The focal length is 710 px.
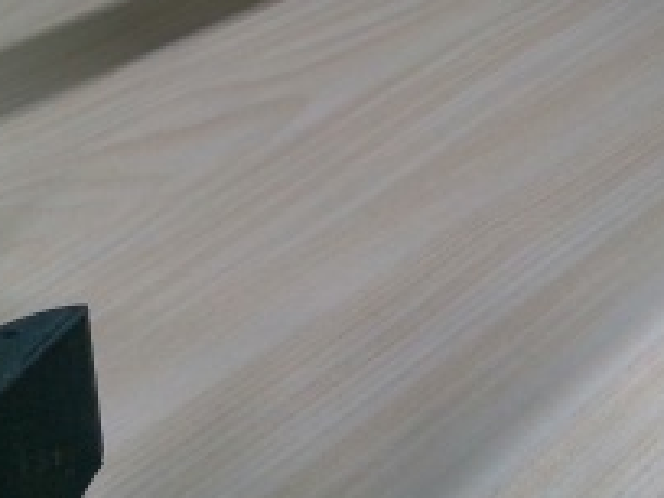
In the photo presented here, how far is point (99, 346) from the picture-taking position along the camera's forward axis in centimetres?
23.4

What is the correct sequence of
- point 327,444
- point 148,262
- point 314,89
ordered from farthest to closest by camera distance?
1. point 314,89
2. point 148,262
3. point 327,444

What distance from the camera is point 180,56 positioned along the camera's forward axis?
361 millimetres

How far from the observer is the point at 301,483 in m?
0.201

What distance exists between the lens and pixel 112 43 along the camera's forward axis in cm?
37.1

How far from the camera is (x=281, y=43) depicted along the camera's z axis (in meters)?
0.367

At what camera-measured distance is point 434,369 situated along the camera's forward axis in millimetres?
228

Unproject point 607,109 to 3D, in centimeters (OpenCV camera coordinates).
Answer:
(12.5, -6.3, 32.5)

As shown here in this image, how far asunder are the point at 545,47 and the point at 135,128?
0.205 meters

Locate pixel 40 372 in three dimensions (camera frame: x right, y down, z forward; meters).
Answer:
(-0.035, 0.015, 0.083)

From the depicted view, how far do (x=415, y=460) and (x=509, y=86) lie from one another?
20.0 centimetres

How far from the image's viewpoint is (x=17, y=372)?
0.078 m

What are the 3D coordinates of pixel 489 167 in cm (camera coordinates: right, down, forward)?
(6.6, -3.3, 29.7)

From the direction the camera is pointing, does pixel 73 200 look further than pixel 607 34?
No

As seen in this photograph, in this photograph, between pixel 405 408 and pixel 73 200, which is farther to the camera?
pixel 73 200

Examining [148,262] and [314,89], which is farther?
[314,89]

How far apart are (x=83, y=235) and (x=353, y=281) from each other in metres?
0.107

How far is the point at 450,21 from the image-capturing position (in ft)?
1.243

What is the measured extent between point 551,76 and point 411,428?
0.205 m

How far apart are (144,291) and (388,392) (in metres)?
0.096

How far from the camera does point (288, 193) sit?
0.288m

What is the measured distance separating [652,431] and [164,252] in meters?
0.178

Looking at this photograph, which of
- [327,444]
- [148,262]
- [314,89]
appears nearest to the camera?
[327,444]
